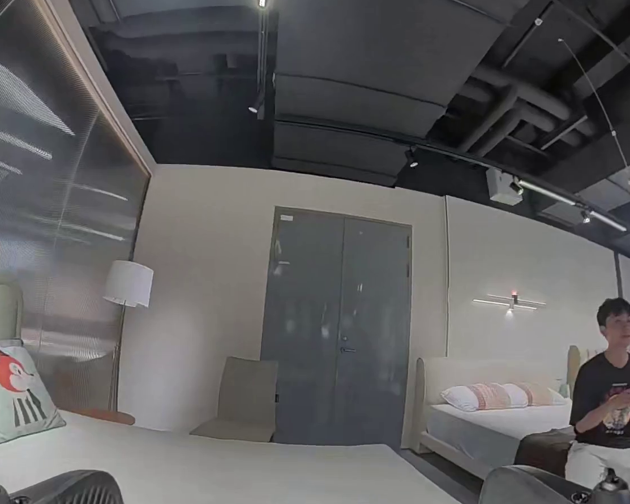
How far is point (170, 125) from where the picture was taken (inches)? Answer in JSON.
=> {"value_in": 135.1}
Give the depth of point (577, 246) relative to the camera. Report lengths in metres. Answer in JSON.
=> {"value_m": 3.768}
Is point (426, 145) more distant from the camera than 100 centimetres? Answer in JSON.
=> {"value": true}
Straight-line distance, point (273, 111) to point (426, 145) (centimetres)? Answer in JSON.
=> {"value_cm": 140.8}
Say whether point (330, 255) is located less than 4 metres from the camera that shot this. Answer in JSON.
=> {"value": true}
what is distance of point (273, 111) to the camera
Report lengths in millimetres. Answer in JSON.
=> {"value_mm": 2855}
